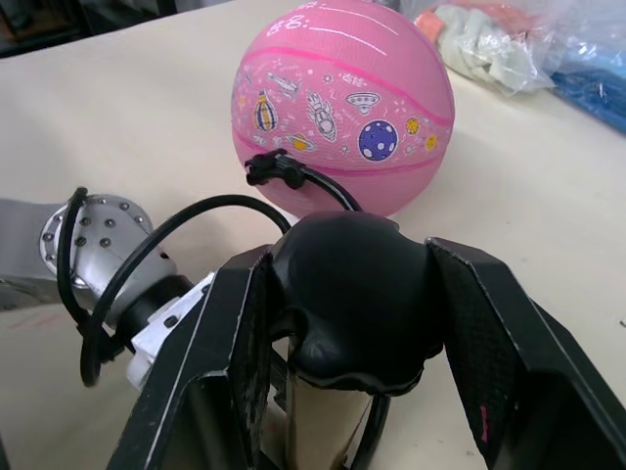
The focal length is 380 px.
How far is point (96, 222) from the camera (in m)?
0.223
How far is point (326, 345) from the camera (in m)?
0.073
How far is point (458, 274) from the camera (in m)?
0.076
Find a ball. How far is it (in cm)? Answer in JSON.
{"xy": [342, 85], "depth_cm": 25.1}
